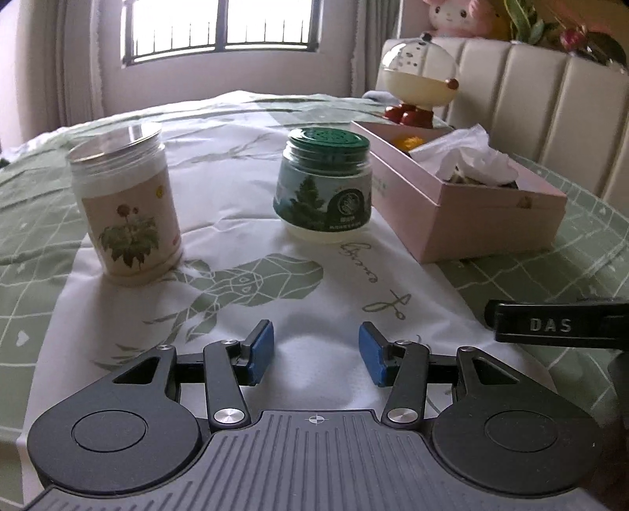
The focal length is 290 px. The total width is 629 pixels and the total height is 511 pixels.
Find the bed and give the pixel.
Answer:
[47, 220]

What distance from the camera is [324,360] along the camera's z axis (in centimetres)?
14.6

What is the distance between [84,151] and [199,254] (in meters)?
0.12

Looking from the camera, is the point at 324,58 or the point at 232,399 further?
the point at 324,58

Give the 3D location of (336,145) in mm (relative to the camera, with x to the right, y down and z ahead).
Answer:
(14, -81, 199)

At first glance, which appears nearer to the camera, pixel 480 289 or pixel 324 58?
pixel 480 289

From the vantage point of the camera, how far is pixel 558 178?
18.29 inches

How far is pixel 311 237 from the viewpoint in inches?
9.03

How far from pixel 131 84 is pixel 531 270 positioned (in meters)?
2.24

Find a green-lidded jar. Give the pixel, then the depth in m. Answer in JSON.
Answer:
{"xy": [324, 185], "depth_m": 0.206}

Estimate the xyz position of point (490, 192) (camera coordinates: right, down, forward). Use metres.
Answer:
(0.139, -0.053, 0.200)

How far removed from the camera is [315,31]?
1.64 m

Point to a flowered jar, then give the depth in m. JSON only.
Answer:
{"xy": [130, 204], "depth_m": 0.151}

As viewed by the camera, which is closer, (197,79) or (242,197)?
(242,197)

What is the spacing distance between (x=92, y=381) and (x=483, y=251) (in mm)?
308

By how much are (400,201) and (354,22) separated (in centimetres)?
211.5

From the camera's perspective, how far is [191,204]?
276mm

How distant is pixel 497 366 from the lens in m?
0.07

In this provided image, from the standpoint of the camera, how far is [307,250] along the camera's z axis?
223 millimetres

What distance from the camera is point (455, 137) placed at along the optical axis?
236 mm
